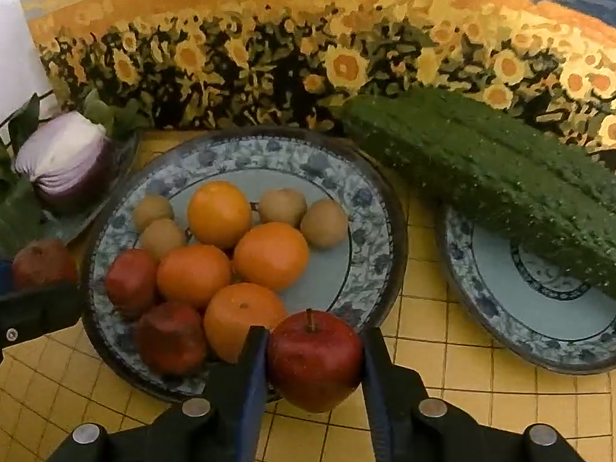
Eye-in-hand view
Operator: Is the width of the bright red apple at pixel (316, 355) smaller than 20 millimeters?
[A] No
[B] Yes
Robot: A
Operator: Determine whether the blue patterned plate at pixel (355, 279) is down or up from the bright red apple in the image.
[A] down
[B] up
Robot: B
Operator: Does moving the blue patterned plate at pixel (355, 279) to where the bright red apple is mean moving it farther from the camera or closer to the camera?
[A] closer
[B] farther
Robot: A
